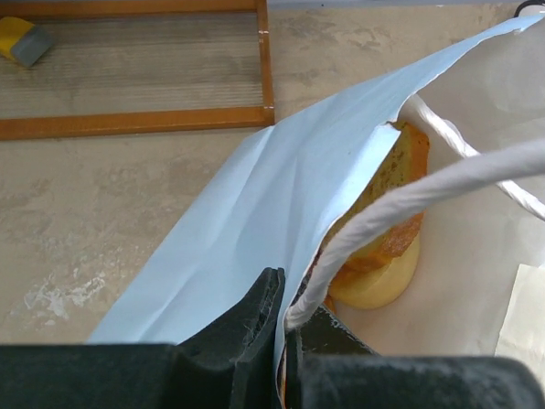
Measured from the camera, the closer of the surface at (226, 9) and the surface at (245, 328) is the surface at (245, 328).
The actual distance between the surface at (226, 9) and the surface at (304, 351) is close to 51.0 cm.
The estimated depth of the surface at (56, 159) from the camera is 42.2 cm.
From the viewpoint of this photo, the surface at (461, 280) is 21.3 cm away.
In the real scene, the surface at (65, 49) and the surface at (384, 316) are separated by 46.2 cm, point to point.
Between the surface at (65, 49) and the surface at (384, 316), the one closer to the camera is the surface at (384, 316).
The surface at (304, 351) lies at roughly 7.2 cm from the camera.
